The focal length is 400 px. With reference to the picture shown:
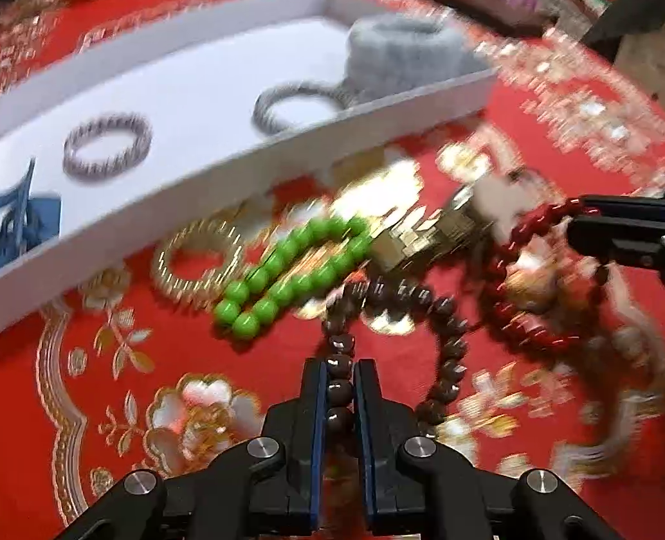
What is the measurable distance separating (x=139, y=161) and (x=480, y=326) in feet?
0.643

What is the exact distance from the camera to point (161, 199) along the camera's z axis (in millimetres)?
152

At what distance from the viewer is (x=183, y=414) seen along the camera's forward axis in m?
0.131

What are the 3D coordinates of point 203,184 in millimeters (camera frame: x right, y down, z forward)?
(-55, -37, 161)

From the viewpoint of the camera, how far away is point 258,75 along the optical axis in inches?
10.01

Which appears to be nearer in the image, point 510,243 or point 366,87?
point 510,243

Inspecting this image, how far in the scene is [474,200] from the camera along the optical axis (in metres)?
0.164

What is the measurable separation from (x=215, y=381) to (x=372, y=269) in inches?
3.02

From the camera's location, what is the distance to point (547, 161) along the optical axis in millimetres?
221

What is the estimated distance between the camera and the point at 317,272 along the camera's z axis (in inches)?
6.19

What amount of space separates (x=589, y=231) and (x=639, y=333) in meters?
0.070

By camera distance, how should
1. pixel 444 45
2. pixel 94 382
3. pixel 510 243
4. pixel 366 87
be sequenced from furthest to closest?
pixel 366 87, pixel 444 45, pixel 510 243, pixel 94 382

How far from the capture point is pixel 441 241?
16.3cm

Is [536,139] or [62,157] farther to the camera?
[536,139]

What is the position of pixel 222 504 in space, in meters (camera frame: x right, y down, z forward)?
(-0.020, 0.042, 0.060)

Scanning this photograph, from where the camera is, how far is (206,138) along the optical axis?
21.1 centimetres

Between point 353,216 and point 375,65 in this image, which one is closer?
point 353,216

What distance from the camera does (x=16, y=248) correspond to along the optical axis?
0.419ft

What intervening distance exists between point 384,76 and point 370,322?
0.156 metres

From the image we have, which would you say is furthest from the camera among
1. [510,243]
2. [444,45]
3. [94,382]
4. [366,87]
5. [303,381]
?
[366,87]

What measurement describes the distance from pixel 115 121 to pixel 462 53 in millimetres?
227

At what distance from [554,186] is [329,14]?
0.880 feet

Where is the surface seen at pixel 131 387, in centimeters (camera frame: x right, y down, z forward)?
(-7.8, 4.5, 13.4)
